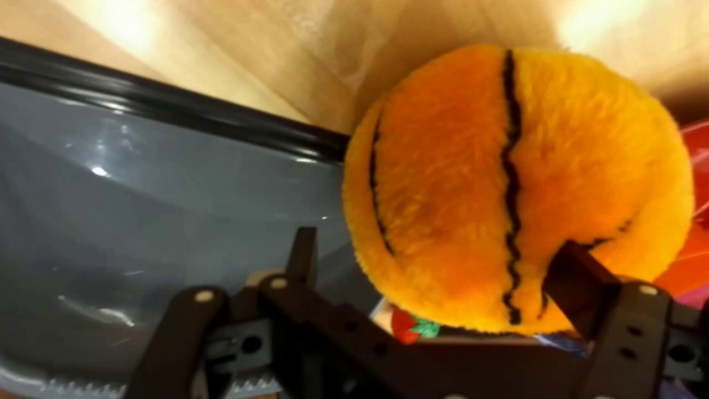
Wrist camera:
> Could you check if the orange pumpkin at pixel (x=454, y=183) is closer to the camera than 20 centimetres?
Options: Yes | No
Yes
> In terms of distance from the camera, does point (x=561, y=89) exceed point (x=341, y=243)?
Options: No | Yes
No
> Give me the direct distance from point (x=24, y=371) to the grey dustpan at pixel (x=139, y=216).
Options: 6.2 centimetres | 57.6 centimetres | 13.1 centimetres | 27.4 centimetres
13.1 centimetres
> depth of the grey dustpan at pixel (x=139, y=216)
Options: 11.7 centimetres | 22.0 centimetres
22.0 centimetres
